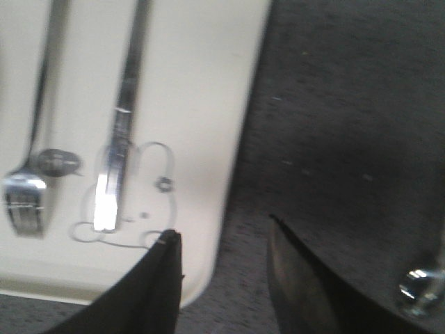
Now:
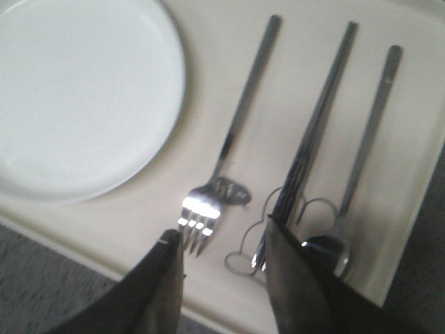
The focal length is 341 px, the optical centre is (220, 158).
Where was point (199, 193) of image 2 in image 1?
[21, 171]
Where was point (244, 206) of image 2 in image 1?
[75, 173]
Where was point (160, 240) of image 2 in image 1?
on the gripper
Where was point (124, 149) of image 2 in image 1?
out of view
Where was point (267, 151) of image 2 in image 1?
[83, 108]
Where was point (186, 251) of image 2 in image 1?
[27, 234]
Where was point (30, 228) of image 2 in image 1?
out of view
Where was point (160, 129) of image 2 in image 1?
out of view
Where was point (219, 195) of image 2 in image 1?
[44, 170]
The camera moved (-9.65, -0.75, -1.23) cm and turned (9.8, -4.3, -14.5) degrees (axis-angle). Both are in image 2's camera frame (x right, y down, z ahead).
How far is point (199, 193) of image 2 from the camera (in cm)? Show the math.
In image 1: (21, 171)
Lens distortion: small
With the camera's turn undone = (21, 171) rotated by (-9.8, 4.3, 14.5) degrees = (48, 182)
Parallax in x = 48 - 199 = -151 px
Pixels from centre = 48 - 220 = -172 px
Depth = (focal length × move right - pixels from centre × move ahead) / parallax = (341 × (-9.65) - (-172) × (-1.23)) / (-151) = (-3290.65 - 211.56) / (-151) = -3502.21 / (-151) = 23.2 cm
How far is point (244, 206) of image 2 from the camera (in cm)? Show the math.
In image 1: (75, 173)
Lens distortion: small
With the camera's turn undone = (75, 173) rotated by (-9.8, 4.3, 14.5) degrees = (96, 197)
Parallax in x = 96 - 244 = -148 px
Pixels from centre = 96 - 220 = -124 px
Depth = (focal length × move right - pixels from centre × move ahead) / parallax = (341 × (-9.65) - (-124) × (-1.23)) / (-148) = (-3290.65 - 152.52) / (-148) = -3443.17 / (-148) = 23.3 cm
